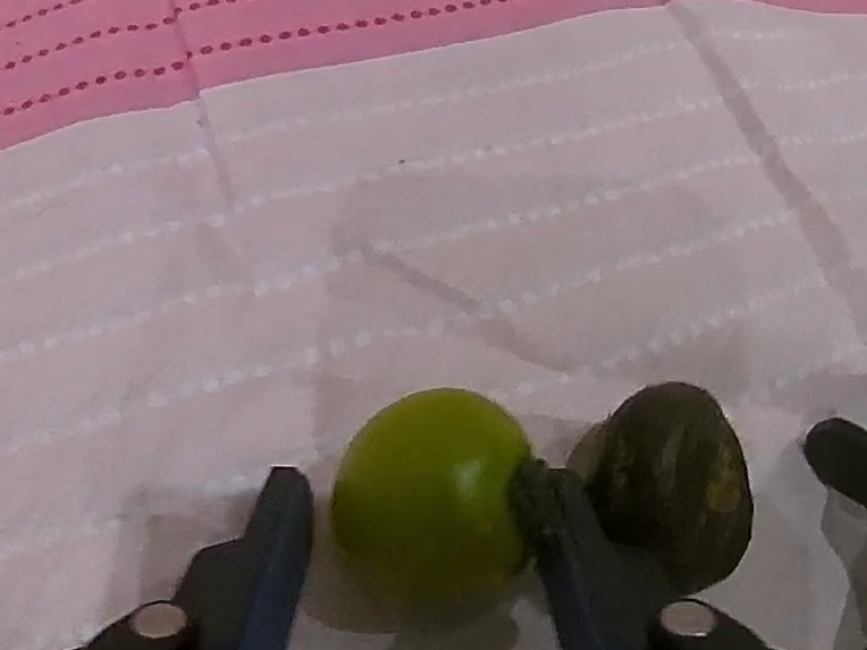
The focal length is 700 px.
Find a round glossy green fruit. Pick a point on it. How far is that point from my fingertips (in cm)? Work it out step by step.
Where the fingertips would meet: pixel (423, 490), depth ≈ 13.1 cm
Round glossy green fruit: pixel (419, 507), depth ≈ 10.2 cm
Ahead = object depth - fingertip depth = 10.2 - 13.1 = -2.9 cm
Right of the fingertips ≈ -0.1 cm
Down from the fingertips ≈ -0.5 cm
Distance = √(ahead² + right² + down²) = √((-2.9)² + (-0.1)² + (-0.5)²) = 2.9 cm
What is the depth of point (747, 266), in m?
0.162
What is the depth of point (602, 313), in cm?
15.3
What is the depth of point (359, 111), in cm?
17.0
